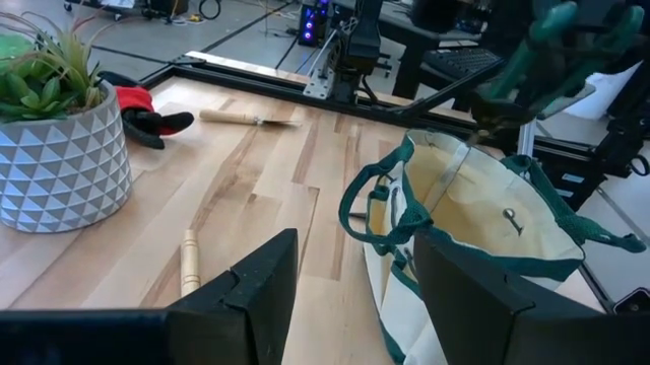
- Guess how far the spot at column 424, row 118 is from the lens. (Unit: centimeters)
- 73.0 centimeters.
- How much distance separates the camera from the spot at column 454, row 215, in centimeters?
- The camera is 36.2 centimeters from the spot at column 454, row 215.
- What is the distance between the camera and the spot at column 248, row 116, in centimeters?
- Depth: 59.3 centimeters.
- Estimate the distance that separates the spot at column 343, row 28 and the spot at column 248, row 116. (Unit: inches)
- Somewhere around 9.5 inches.
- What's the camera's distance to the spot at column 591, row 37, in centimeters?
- 17.7 centimeters.
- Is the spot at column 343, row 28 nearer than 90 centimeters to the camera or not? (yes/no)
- Yes.
